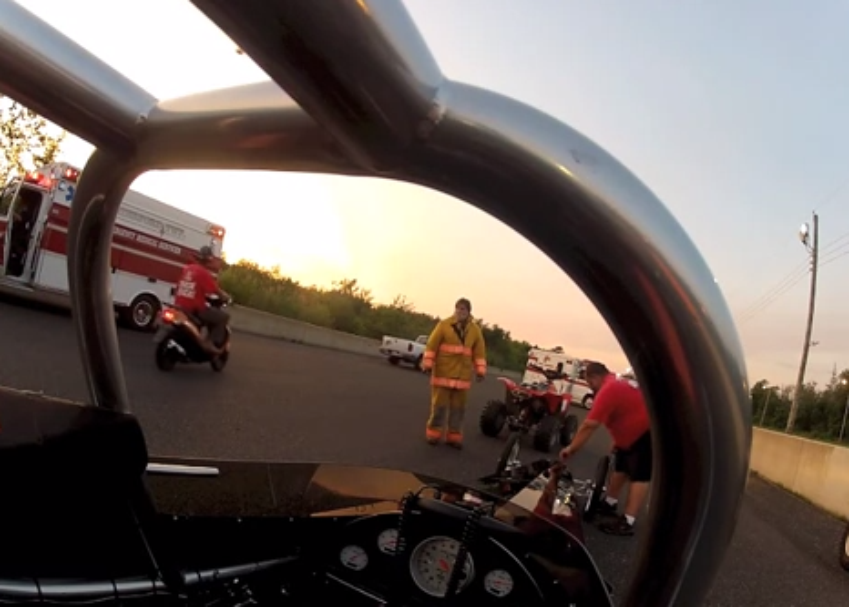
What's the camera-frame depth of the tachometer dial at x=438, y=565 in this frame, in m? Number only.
2.11
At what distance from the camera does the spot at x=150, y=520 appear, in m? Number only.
2.07
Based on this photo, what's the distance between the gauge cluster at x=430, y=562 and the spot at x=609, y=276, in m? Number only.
0.66
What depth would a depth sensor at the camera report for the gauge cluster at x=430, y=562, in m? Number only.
2.12
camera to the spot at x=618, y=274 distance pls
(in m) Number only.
1.91
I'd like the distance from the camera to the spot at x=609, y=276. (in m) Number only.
1.91
